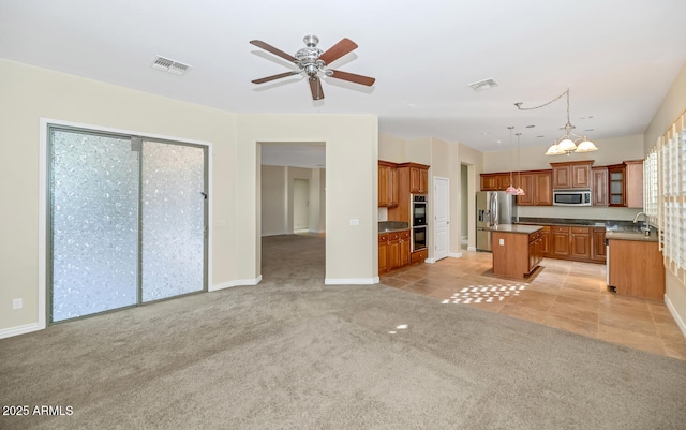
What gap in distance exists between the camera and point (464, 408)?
2.04 m

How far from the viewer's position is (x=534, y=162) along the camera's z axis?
8258 mm

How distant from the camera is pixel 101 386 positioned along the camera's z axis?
2.30 meters

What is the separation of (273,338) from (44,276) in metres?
2.88

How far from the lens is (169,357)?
2746mm

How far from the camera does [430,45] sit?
115 inches

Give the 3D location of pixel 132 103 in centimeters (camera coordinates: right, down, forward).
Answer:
(-295, -156, 401)

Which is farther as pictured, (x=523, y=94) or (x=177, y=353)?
(x=523, y=94)

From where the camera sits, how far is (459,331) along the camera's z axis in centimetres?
324

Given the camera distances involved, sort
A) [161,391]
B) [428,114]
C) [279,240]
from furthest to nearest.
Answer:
[279,240], [428,114], [161,391]

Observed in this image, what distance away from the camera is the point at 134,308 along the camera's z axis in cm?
404

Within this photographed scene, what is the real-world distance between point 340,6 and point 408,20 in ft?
2.08

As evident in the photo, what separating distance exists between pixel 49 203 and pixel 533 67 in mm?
6002

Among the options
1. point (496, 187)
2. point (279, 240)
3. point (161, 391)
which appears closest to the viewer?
point (161, 391)

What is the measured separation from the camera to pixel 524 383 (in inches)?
91.0

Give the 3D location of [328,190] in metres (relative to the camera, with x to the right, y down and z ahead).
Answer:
(-0.26, -0.45, 5.16)

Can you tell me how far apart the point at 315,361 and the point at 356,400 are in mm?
624

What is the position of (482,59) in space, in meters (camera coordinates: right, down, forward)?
(1.57, -1.75, 3.21)

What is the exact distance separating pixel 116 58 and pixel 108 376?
3.25 metres

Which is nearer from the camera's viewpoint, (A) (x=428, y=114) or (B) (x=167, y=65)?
(B) (x=167, y=65)

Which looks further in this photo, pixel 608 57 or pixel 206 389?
pixel 608 57

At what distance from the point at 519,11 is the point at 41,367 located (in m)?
5.22

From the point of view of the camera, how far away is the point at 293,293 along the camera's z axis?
4.68m
